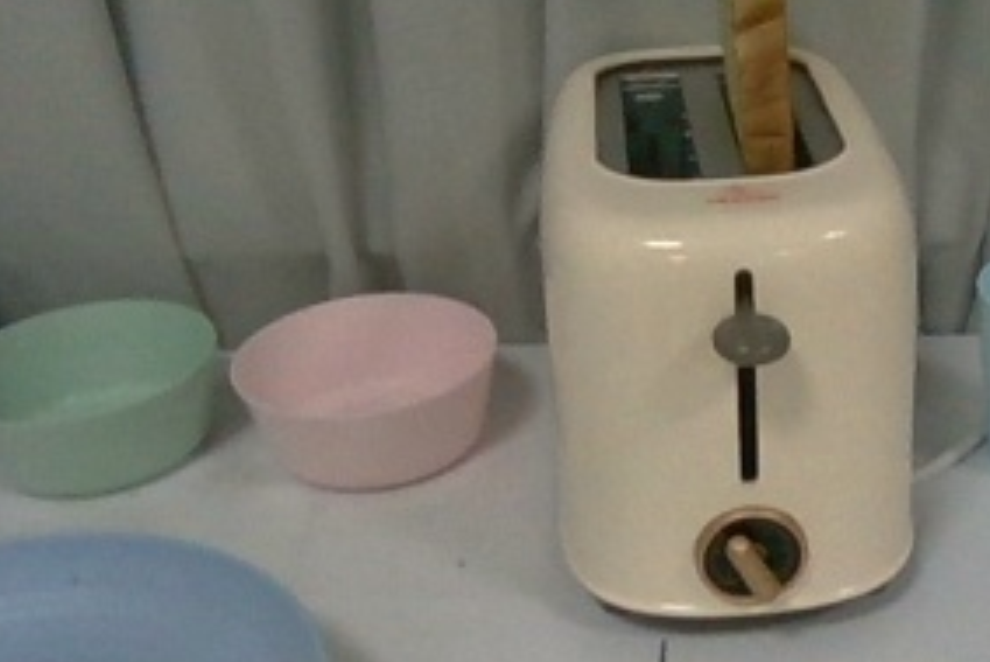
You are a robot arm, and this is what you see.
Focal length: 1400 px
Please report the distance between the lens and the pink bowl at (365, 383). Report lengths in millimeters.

671 mm.

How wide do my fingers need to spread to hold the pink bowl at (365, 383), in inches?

4.4 in.

